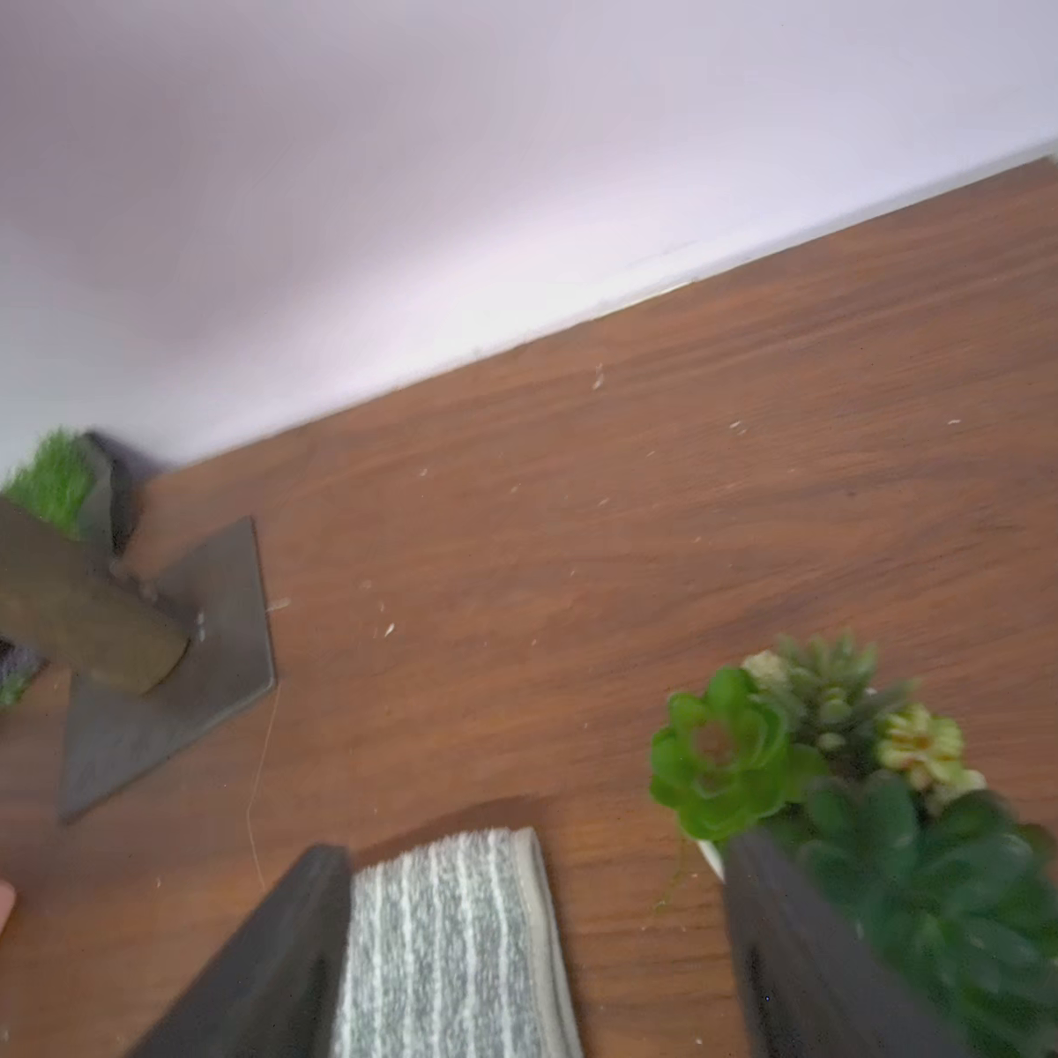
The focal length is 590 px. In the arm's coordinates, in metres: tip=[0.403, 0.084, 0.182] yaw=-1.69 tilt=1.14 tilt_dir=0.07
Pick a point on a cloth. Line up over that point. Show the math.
Cloth: at (451, 967)
Spot straight below the gripper: (677, 948)
Error right in the picture ≈ -0.087 m
Error up in the picture ≈ -0.005 m
Picture right, in the arm's axes = (cos(yaw), sin(yaw)) = (cos(-1.69), sin(-1.69)) = (-0.119, -0.993)
Picture up, in the arm's axes = (-sin(yaw), cos(yaw)) = (0.993, -0.119)
Move = error right × picture right + error up × picture up = -0.087 × (-0.119, -0.993) + (-0.005) × (0.993, -0.119) = (0.005, 0.087) m
Target = tip + move = (0.403, 0.084) + (0.005, 0.087) = (0.408, 0.171) m
Distance to move = √(0.005² + 0.087²) = 0.087 m
Lined up before the move (within 0.02 m)? 0.087 ≥ 0.02, so no
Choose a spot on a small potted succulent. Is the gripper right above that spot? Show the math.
Small potted succulent: at (799, 751)
Spot straight below the gripper: (677, 948)
Error right in the picture ≈ 0.053 m
Error up in the picture ≈ 0.043 m
Picture right, in the arm's axes = (cos(yaw), sin(yaw)) = (cos(-1.69), sin(-1.69)) = (-0.119, -0.993)
Picture up, in the arm's axes = (-sin(yaw), cos(yaw)) = (0.993, -0.119)
Move = error right × picture right + error up × picture up = 0.053 × (-0.119, -0.993) + 0.043 × (0.993, -0.119) = (0.036, -0.058) m
Target = tip + move = (0.403, 0.084) + (0.036, -0.058) = (0.439, 0.026) m
Distance to move = √(0.036² + (-0.058)²) = 0.068 m
Lined up (within 0.02 m)? 0.068 ≥ 0.02, so no
